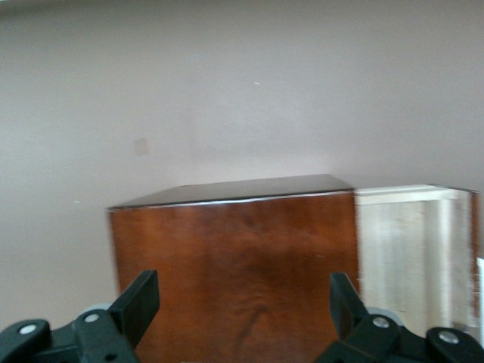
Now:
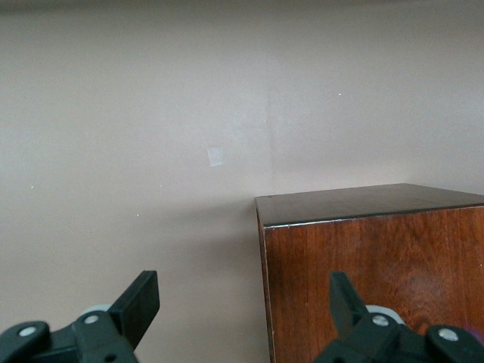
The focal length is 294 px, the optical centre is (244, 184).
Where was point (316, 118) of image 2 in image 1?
[234, 108]
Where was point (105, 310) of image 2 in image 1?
on the gripper
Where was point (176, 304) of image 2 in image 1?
[110, 284]
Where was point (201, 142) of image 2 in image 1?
[128, 134]
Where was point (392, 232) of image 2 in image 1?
[225, 218]
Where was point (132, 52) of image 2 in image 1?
[67, 53]
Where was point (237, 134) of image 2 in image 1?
[159, 127]
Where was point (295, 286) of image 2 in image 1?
[136, 266]
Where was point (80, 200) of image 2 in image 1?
[29, 187]
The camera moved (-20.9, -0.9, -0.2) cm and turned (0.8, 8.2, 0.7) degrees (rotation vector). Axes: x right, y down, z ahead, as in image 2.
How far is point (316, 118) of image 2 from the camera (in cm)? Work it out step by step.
In image 1: (234, 108)
Lens distortion: small
With the camera's turn undone = (234, 108) rotated by (-0.8, -8.2, -0.7) degrees = (191, 112)
Parallax in x = 191 − 316 = -125 px
Pixels from centre = 191 − 244 = -53 px
Depth = (focal length × move right − pixels from centre × move ahead) / parallax = (294 × (-20.9) − (-53) × (-0.2)) / (-125) = (-6144.6 − 10.6) / (-125) = -6155.2 / (-125) = 49.2 cm
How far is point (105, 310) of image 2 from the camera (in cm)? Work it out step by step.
In image 1: it moves with the camera, so can't triangulate
Depth by eye ≈ 12.0 cm
